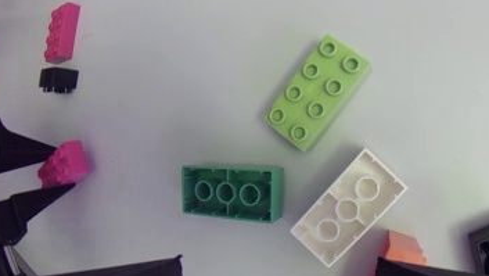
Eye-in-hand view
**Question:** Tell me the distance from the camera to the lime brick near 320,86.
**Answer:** The lime brick near 320,86 has a depth from the camera of 16.8 centimetres.

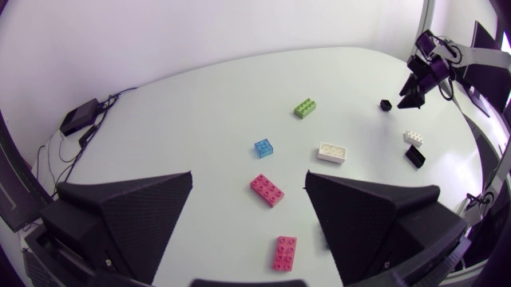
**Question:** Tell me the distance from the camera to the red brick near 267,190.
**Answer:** The red brick near 267,190 has a depth from the camera of 32.5 centimetres.

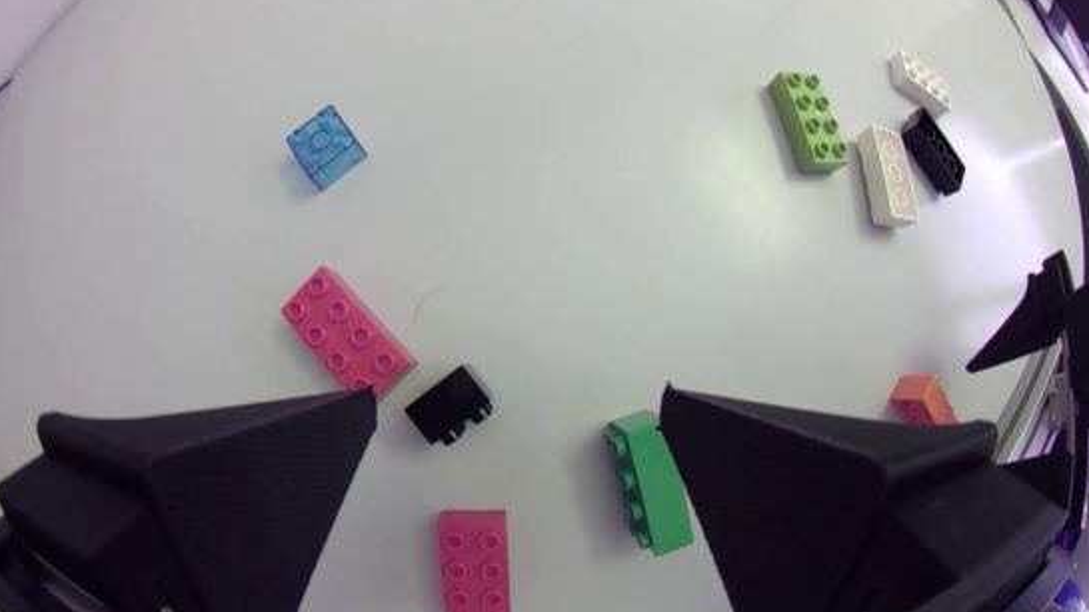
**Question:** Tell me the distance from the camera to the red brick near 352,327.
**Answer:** The red brick near 352,327 has a depth from the camera of 19.3 centimetres.

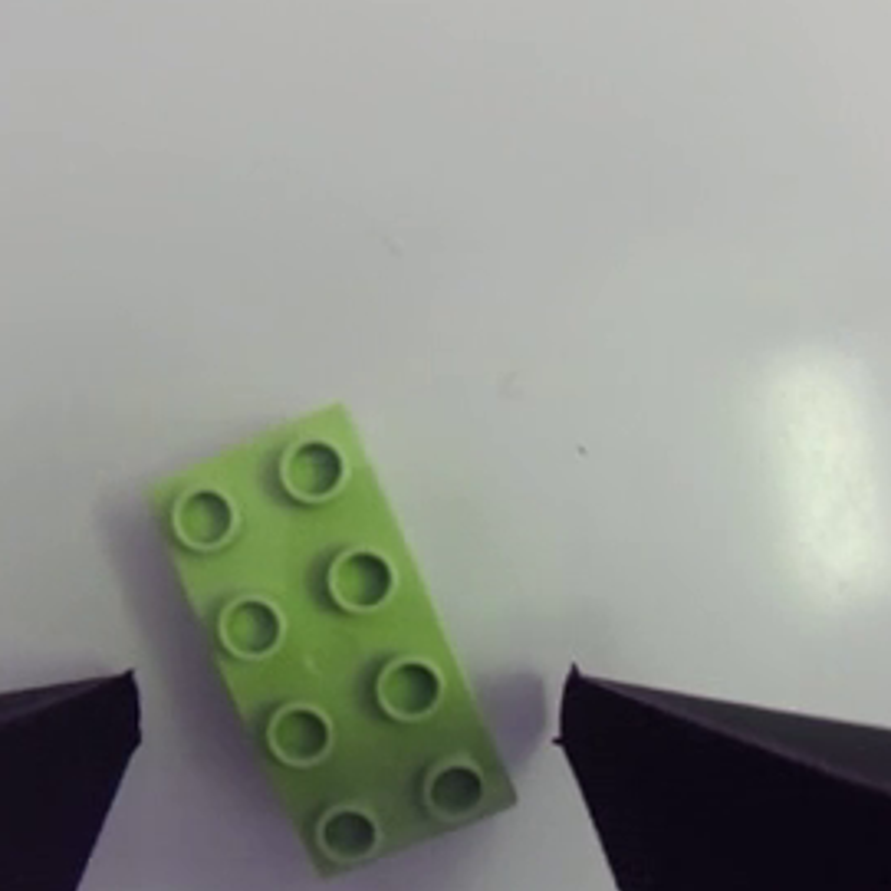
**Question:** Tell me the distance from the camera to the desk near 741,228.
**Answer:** The desk has a depth from the camera of 12.0 centimetres.

